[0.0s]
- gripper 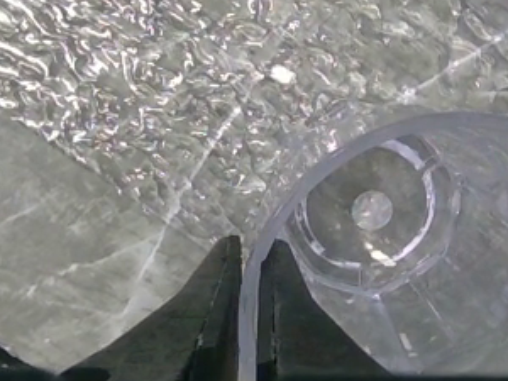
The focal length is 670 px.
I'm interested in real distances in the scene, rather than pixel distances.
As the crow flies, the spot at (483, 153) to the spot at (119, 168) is 4.8 inches.
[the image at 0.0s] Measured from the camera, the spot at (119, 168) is 8.6 inches away.
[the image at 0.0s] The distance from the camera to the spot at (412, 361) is 9.2 inches.
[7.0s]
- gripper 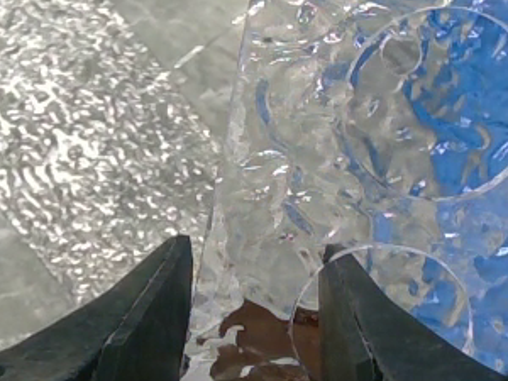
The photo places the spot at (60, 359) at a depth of 3.2 inches.
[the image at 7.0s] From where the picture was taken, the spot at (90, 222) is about 14.6 inches away.
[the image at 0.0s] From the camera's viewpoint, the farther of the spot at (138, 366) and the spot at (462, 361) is the spot at (462, 361).
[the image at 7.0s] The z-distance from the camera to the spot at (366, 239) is 5.3 inches.
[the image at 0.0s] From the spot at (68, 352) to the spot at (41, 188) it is 2.4 inches.
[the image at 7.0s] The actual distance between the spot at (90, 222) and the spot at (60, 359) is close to 11.7 inches.
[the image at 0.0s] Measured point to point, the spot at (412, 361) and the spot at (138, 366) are 6.8 inches apart.
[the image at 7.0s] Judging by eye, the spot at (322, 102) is 5.3 inches from the camera.
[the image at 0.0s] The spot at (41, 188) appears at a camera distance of 8.6 inches.
